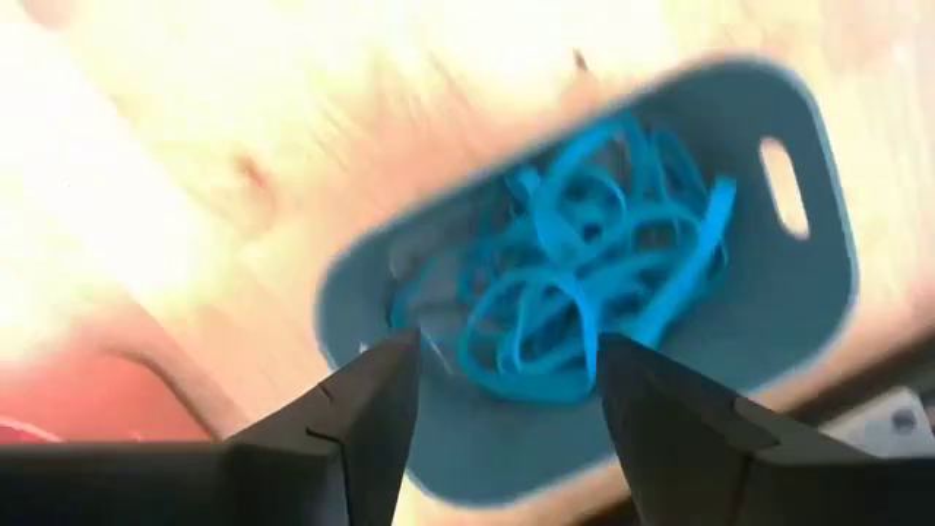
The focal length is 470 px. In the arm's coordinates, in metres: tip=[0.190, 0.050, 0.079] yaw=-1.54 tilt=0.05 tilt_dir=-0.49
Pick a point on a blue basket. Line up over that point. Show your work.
Blue basket: pixel (494, 446)
Going straight down, the gripper lands at: (491, 254)
Gap right in the picture ~ 0.000 m
Gap up in the picture ~ -0.066 m
Picture right, in the arm's axes = (cos(yaw), sin(yaw)) = (cos(-1.54), sin(-1.54)) = (0.031, -1.000)
Picture up, in the arm's axes = (-sin(yaw), cos(yaw)) = (1.000, 0.031)
Move = gap right * picture right + gap up * picture up = 0.000 * (0.031, -1.000) + (-0.066) * (1.000, 0.031) = (-0.066, -0.002) m
Target = tip + move = (0.190, 0.050) + (-0.066, -0.002) = (0.124, 0.048) m
Distance to move = sqrt((-0.066)**2 + (-0.002)**2) = 0.066 m
Lined up before moving (within 0.02 m)? 0.066 >= 0.02, so no
